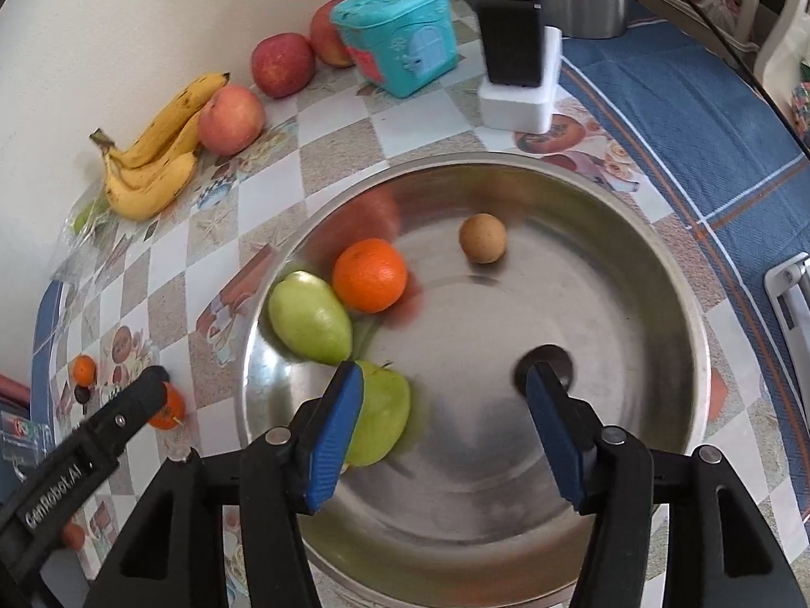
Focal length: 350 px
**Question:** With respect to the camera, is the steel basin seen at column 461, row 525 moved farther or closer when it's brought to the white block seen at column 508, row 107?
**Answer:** farther

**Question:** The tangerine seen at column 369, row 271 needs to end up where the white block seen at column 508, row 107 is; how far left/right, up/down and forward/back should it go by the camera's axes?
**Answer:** right by 8.0 centimeters / up by 11.1 centimeters / forward by 4.0 centimeters

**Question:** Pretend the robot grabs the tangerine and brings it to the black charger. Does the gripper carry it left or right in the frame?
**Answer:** right

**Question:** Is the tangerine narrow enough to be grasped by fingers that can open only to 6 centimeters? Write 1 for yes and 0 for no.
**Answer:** 1

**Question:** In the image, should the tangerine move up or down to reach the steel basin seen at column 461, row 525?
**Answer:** down

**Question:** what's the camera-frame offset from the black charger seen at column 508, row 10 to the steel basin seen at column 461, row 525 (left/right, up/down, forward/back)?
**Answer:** left by 2.8 centimeters / down by 27.2 centimeters / back by 0.8 centimeters

